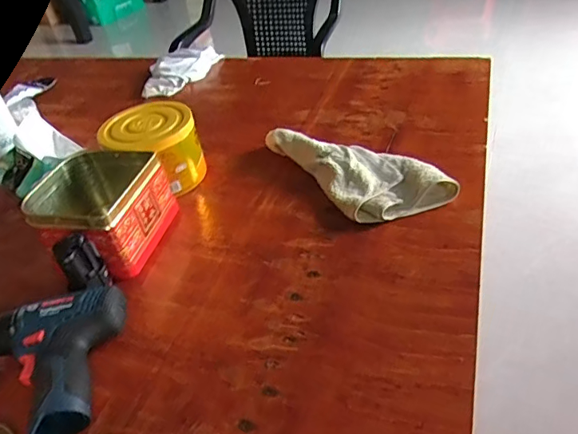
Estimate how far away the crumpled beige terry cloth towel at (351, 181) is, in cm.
68.9
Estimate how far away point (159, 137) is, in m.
0.67
